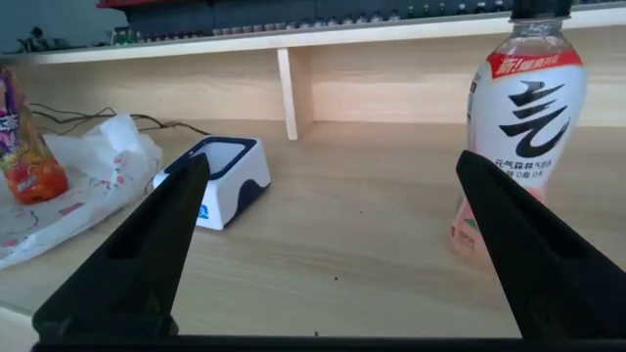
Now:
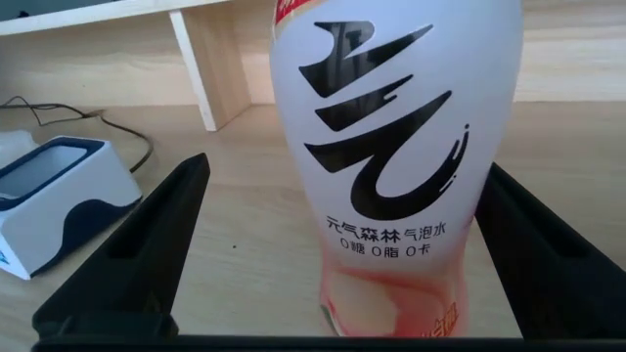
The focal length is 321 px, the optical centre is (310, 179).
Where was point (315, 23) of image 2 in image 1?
[520, 81]
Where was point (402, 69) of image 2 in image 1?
[553, 97]
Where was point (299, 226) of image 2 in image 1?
[402, 200]
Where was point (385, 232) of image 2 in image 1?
[527, 163]
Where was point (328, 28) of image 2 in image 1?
[525, 83]
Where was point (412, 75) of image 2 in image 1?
[556, 99]
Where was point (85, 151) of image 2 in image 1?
[243, 146]
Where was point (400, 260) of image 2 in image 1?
[529, 178]
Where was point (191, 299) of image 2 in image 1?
[349, 238]
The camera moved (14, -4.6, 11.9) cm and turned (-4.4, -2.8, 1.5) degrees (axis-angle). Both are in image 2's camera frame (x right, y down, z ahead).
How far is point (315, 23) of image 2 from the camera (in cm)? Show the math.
Same point in image 1: (520, 81)
Lens distortion: small
Corrected for the turn = (520, 81) rotated by (4.4, 2.8, -1.5) degrees = (546, 43)
Disparity in x = 546 - 315 = 231 px
Pixels from centre = 546 - 310 = 236 px
Depth = (focal length · move right - pixels from centre · move ahead) / disparity = (321 · 14 - 236 · 11.9) / 231 = (4494 - 2808.4) / 231 = 1685.6 / 231 = 7.3 cm
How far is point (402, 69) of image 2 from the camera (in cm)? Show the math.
Same point in image 1: (553, 97)
Lens distortion: small
Corrected for the turn = (553, 97) rotated by (4.4, 2.8, -1.5) degrees = (582, 59)
Disparity in x = 582 - 402 = 180 px
Pixels from centre = 582 - 310 = 272 px
Depth = (focal length · move right - pixels from centre · move ahead) / disparity = (321 · 14 - 272 · 11.9) / 180 = (4494 - 3236.8) / 180 = 1257.2 / 180 = 7.0 cm
